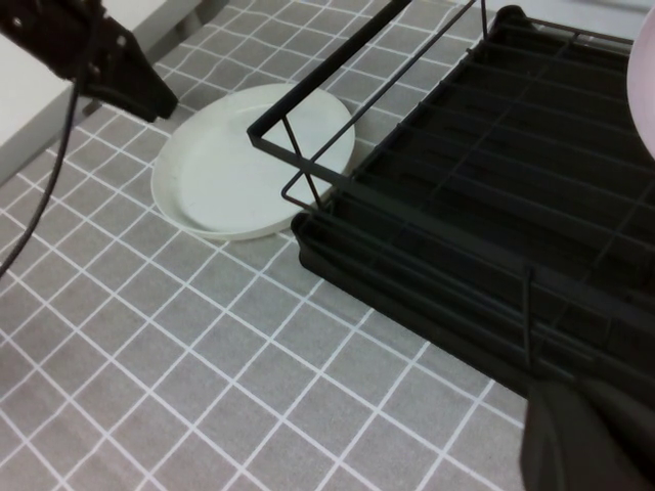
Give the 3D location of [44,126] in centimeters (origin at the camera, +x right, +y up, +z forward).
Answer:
(-29.9, 14.2, 66.7)

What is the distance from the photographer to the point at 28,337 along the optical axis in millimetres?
498

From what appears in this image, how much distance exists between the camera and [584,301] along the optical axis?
26.6 cm

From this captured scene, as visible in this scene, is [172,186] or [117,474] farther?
[172,186]

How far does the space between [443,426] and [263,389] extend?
0.393 ft

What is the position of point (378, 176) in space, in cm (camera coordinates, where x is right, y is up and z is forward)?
(4.2, 6.6, 49.5)

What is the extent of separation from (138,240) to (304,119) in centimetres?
18.8

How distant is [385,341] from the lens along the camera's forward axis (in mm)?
408

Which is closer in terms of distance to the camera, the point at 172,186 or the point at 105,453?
the point at 105,453

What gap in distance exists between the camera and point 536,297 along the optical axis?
38.9 cm

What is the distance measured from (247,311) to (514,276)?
0.189m

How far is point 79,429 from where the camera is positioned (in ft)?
1.405

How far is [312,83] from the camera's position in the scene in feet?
1.379

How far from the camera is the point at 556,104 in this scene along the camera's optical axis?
1.622ft

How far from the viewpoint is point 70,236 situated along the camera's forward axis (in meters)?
0.566

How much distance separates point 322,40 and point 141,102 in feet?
0.740

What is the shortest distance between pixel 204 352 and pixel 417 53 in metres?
0.357

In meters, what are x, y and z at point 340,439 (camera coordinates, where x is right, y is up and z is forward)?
(0.009, -0.108, 0.373)

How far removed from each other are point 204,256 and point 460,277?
21.1cm

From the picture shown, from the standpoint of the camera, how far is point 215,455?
0.388 m
